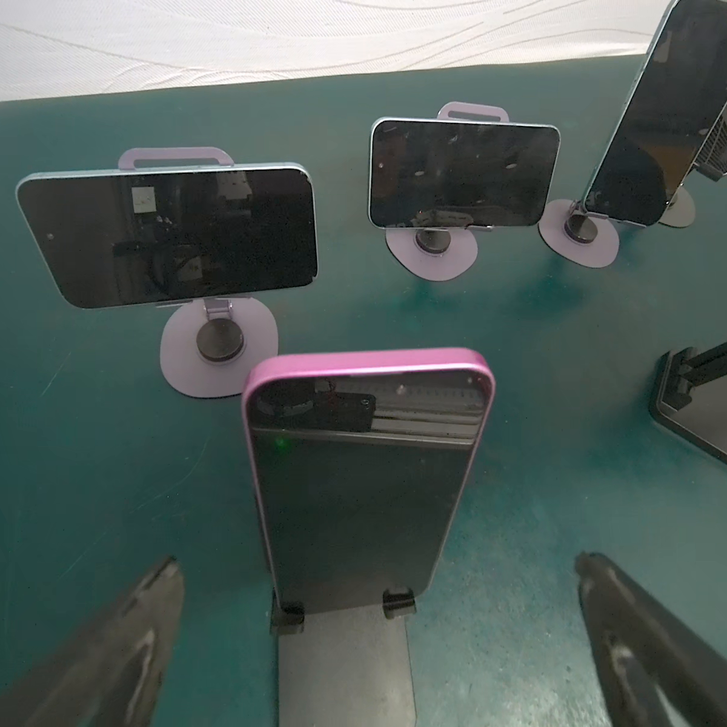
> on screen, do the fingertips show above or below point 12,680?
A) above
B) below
A
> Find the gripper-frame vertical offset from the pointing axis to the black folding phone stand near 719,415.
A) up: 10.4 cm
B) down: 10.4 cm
B
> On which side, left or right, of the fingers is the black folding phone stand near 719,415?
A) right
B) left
A
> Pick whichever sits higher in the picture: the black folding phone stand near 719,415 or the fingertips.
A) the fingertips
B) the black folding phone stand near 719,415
B
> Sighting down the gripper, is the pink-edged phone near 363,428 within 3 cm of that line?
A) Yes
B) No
A
